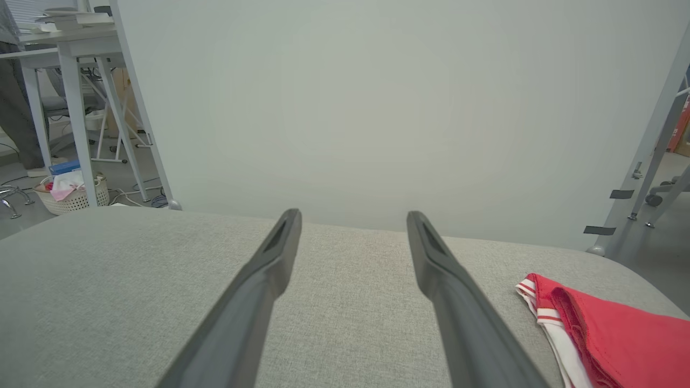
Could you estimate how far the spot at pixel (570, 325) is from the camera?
0.243 m.

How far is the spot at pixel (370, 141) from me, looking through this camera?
0.616 m.

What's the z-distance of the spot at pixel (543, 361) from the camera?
0.233 m.

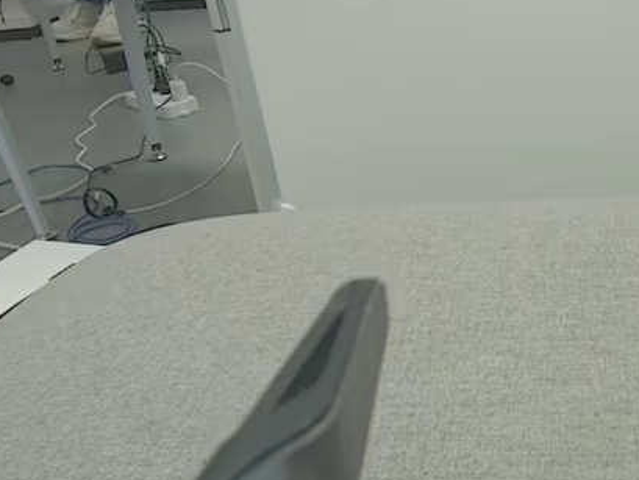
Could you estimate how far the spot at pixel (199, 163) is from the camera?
1.717 m.

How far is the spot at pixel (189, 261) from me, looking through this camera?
0.494 m.

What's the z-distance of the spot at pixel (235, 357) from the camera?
0.381 m.

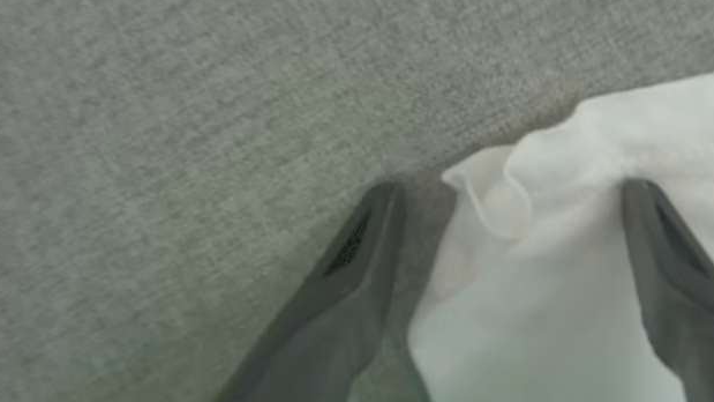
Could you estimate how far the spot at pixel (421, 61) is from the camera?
0.106 m.

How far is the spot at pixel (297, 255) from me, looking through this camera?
0.108 m.

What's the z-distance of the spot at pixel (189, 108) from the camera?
0.114 m.

